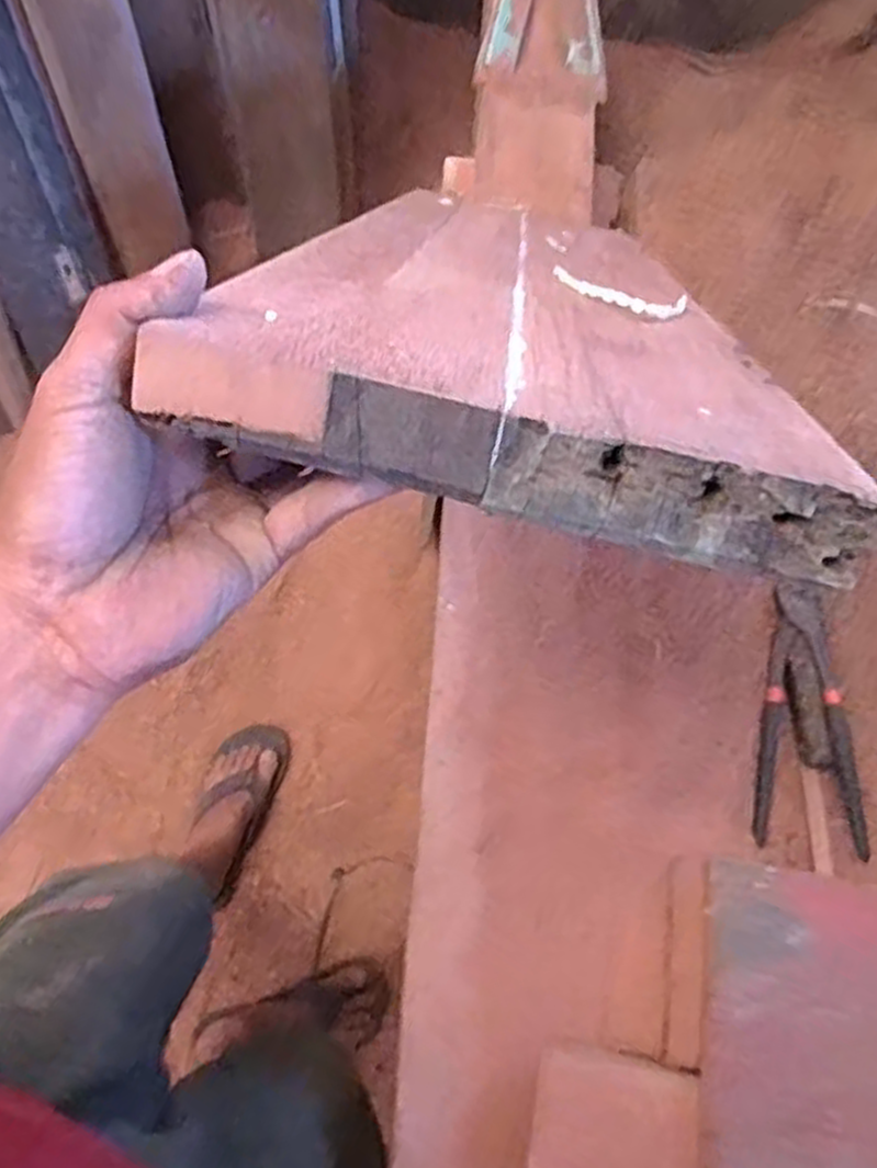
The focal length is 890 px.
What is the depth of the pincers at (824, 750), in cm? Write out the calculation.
Edge pixels: (776, 585), (866, 863)
True size ≈ 23.4 cm
Size in the image = √((866 − 776)² + (863 − 585)²) = 292 px
Distance from the camera = focal length × true size ÷ size in the image = 890 × 23.4 ÷ 292 = 71.3 cm
